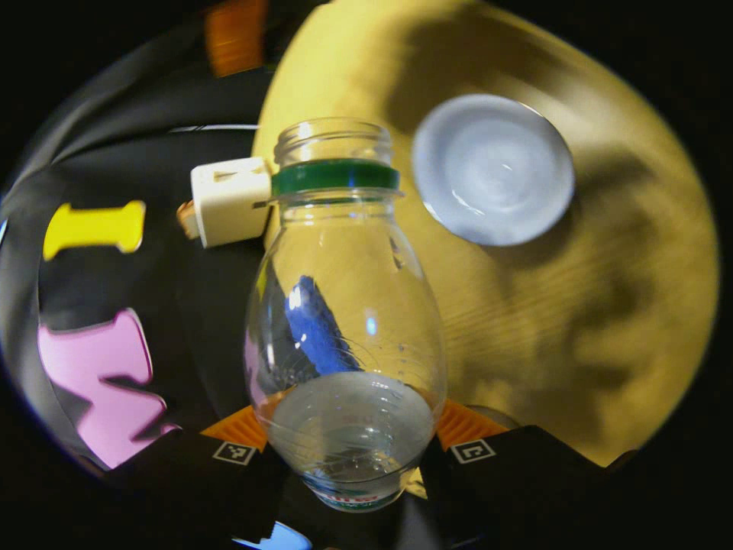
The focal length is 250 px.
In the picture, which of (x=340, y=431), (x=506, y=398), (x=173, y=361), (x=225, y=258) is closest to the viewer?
(x=340, y=431)

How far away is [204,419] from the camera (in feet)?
0.960

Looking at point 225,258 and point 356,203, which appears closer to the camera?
point 356,203

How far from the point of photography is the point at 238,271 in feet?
1.681

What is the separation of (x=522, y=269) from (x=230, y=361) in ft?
1.589

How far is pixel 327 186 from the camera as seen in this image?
7.3cm

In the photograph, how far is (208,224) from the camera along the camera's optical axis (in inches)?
16.28

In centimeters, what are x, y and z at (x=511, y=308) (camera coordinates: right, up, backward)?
(9.9, -2.5, -14.7)

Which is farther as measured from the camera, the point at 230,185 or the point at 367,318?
the point at 230,185

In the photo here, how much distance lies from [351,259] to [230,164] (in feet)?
1.524

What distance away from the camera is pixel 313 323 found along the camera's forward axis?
0.235 feet

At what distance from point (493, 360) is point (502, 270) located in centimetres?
8.1

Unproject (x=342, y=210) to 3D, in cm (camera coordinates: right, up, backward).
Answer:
(-0.8, 2.4, -7.7)

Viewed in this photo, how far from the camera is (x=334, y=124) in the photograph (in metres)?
0.072

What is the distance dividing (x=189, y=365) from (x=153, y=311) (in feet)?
0.463

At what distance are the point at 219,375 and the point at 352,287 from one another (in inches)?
17.68

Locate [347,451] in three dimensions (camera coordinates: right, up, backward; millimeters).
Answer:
(-6, -69, -64)

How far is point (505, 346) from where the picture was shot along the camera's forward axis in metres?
0.154

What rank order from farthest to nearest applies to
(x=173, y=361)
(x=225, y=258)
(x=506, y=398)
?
(x=225, y=258), (x=173, y=361), (x=506, y=398)

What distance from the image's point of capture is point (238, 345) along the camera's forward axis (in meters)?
0.424

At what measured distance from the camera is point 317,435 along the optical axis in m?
0.066

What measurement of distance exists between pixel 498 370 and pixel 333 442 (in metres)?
0.149

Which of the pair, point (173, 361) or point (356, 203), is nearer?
point (356, 203)
